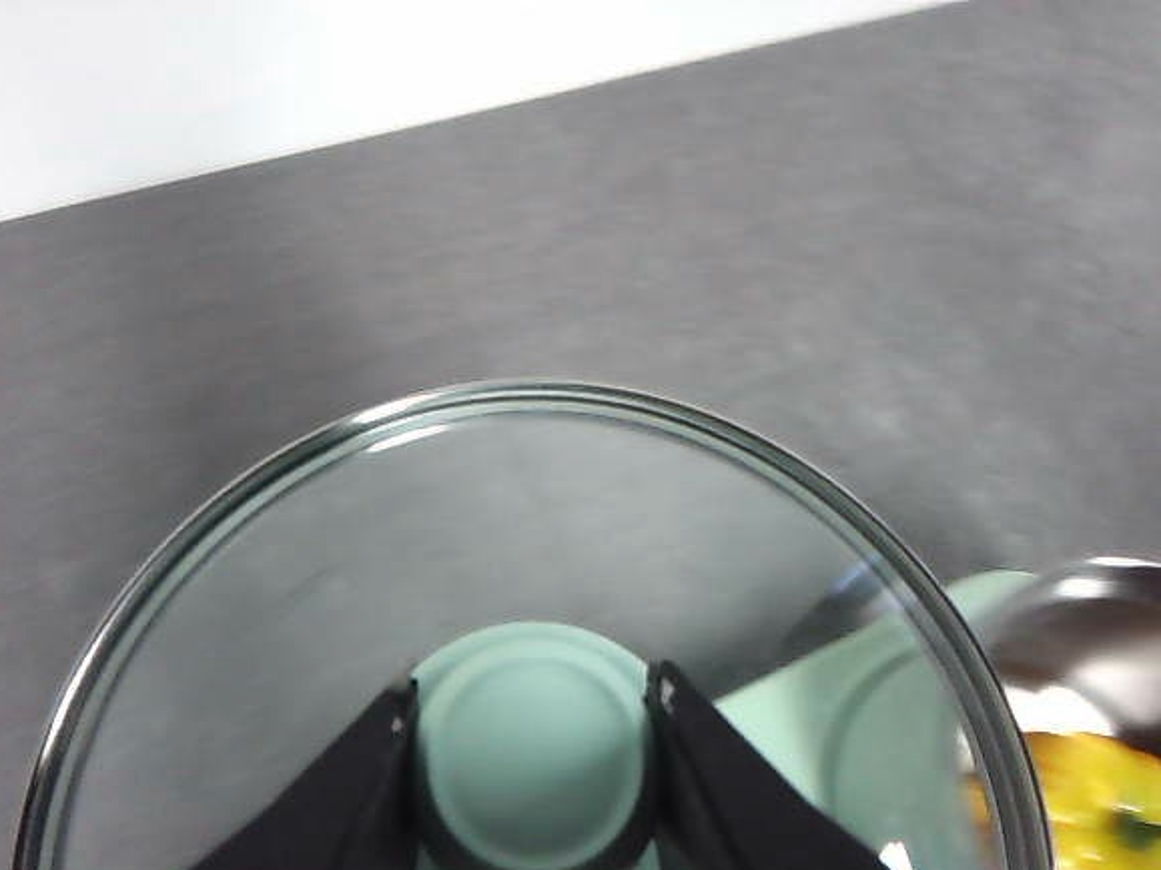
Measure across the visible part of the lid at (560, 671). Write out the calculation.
Physical span ≈ 14.9 cm
Endpoints: (75, 671), (987, 671)
Apparent span = 987 - 75 = 912 px
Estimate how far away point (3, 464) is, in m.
0.41
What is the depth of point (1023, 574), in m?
0.45
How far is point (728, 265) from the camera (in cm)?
52.7
